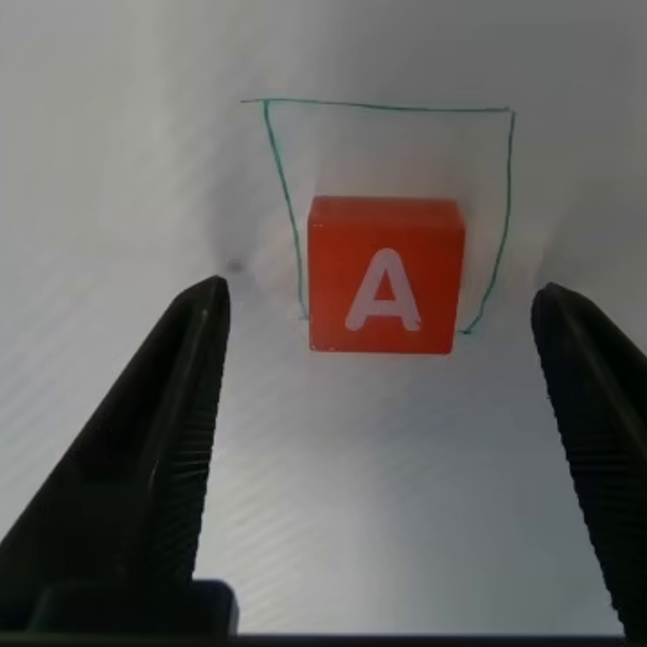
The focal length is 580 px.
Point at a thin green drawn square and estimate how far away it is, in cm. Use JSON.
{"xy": [387, 112], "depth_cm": 11.2}
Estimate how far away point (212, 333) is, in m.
0.107
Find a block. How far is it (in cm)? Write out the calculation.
Location: (385, 275)
Edges: (308, 273), (461, 277)
Apparent size = √((461 - 308)² + (277 - 273)²) = 153 px
Actual size ≈ 3.0 cm
Distance = focal length × actual size / apparent size = 580 × 3.0 / 153 = 11.4 cm
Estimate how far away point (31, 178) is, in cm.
12.2
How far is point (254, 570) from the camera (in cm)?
17.7
